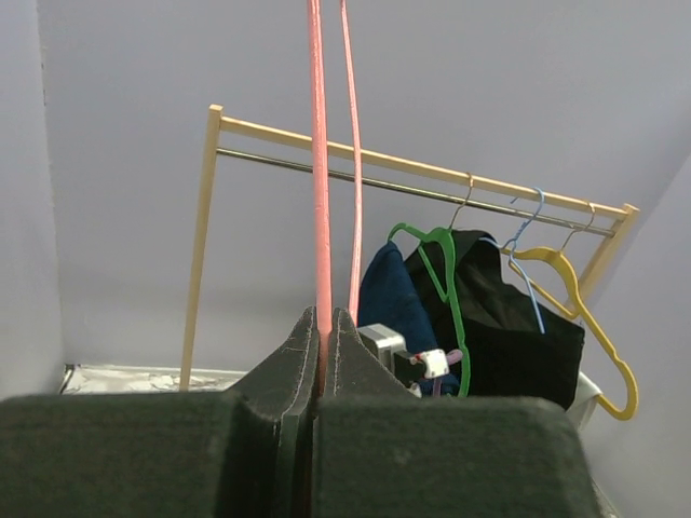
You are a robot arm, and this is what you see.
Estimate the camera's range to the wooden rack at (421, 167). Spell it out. Fifty-two centimetres.
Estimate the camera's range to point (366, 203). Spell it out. Eighty-three centimetres.
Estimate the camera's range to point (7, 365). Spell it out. Sixty-one centimetres.
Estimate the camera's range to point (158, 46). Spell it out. Sixty-three centimetres.
